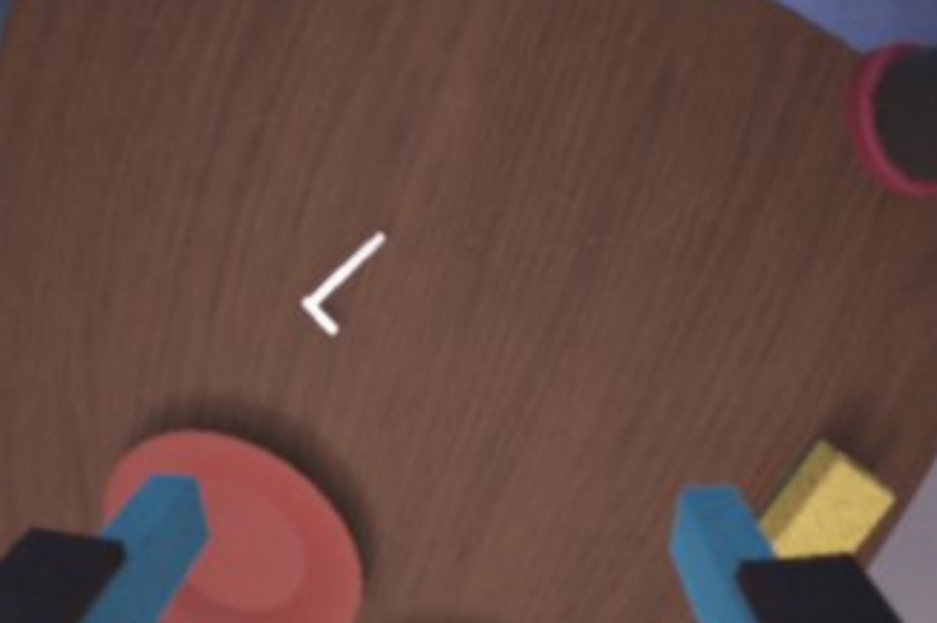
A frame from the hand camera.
**What distance along the pointing axis separates the jaws from the sponge at (823, 503) (centimetres)? Answer in JSON.**
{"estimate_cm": 16.9}

**What distance along the pointing axis separates the jaws from point (24, 474) (centimetres)? Answer in JSON.**
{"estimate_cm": 21.3}

**What distance along the pointing axis separates the jaws from the hex key at (338, 278) (centimetres)? Answer in JSON.**
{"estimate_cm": 20.8}

**What distance along the pointing axis separates the jaws from the plate at (255, 555) (centimetres)? Answer in JSON.**
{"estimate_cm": 20.4}

**What distance along the pointing axis separates the jaws from point (21, 131) (centimetres)? Answer in JSON.**
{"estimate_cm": 22.1}

**Is the pointing axis of your fingers within 3.8 cm of the hex key at (338, 278)? Answer in JSON.**
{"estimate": false}

**Looking at this frame, should the TCP go left to align with the plate at (255, 555)? Answer in JSON.**
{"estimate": true}

**Which one, up or down in the camera frame, makes the tool point straight at the plate at (255, 555)? Answer in JSON.**
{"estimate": "down"}

